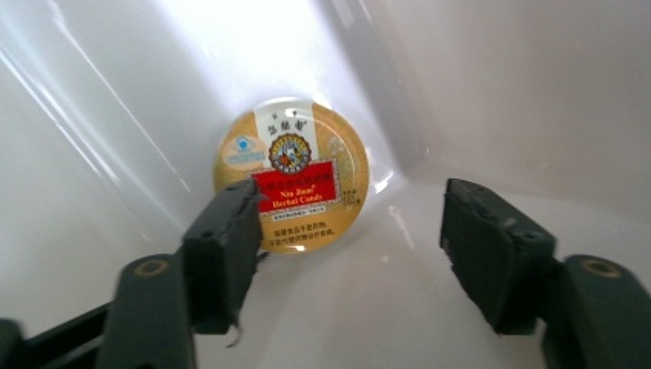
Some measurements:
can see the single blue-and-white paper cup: no
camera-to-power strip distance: power strip not visible
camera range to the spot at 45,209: 0.154 m
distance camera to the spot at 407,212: 0.180 m
